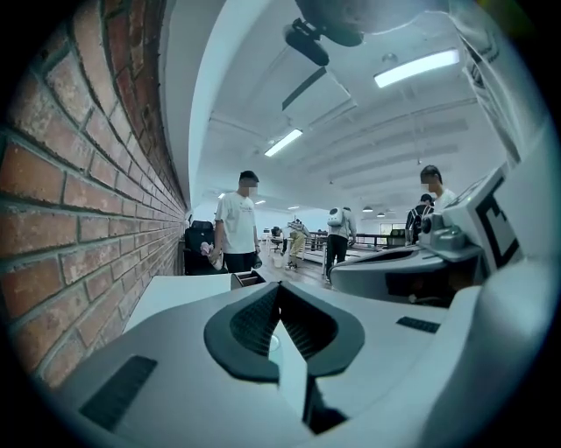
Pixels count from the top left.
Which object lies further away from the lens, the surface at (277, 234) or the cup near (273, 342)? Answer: surface at (277, 234)
